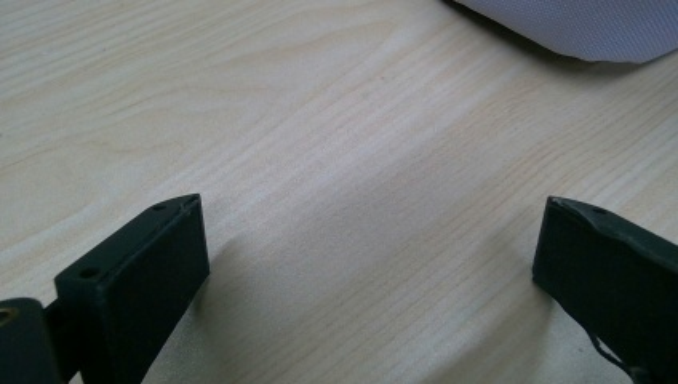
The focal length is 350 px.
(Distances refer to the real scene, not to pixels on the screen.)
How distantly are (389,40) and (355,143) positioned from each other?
0.164 ft

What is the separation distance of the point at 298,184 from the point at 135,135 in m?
0.06

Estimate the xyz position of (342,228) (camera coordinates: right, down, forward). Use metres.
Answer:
(0.001, 0.011, 0.105)

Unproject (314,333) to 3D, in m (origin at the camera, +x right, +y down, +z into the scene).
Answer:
(-0.007, 0.038, 0.092)

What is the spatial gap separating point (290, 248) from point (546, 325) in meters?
0.07

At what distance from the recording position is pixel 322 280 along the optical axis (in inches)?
3.87

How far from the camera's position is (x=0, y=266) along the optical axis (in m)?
0.10

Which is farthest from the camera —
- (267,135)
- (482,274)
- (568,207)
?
(267,135)

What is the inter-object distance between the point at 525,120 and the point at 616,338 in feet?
0.25

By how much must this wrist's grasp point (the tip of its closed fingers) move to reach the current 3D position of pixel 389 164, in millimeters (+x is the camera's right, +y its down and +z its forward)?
(7, -17, 0)

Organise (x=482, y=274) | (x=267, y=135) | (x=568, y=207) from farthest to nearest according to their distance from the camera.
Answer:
(x=267, y=135) → (x=482, y=274) → (x=568, y=207)

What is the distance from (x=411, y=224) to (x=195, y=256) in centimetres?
6.0

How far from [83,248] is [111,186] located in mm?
21

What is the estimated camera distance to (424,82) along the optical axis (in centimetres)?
12.8

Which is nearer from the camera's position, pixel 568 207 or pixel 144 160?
pixel 568 207

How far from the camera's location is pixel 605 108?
0.12m

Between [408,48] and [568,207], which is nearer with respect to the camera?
[568,207]

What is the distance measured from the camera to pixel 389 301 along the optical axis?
95 millimetres

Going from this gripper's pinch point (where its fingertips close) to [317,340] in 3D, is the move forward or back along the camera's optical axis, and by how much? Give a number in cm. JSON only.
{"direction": "back", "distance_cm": 2.2}

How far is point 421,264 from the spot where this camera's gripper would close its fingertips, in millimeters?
24

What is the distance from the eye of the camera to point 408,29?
0.461 ft

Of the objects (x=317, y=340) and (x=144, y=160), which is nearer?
(x=317, y=340)

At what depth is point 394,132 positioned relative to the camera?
11.9 centimetres

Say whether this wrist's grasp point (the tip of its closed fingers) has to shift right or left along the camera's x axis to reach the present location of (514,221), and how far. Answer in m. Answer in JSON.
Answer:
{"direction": "right", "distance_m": 0.043}

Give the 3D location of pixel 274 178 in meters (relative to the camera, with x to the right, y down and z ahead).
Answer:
(-0.021, -0.005, 0.113)

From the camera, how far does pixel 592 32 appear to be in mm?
123

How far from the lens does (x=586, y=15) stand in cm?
12.3
